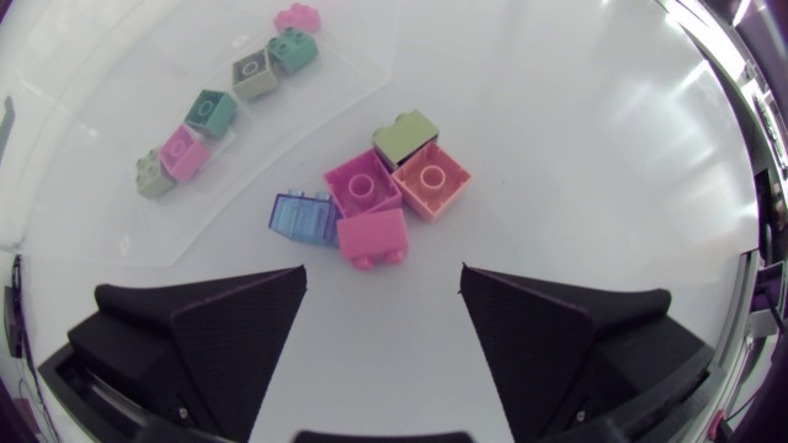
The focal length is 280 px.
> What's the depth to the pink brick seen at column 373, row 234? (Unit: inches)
Around 5.0 in.
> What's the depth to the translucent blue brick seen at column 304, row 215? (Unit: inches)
Around 5.4 in.
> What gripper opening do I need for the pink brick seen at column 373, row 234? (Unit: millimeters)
I'd put it at 31 mm.
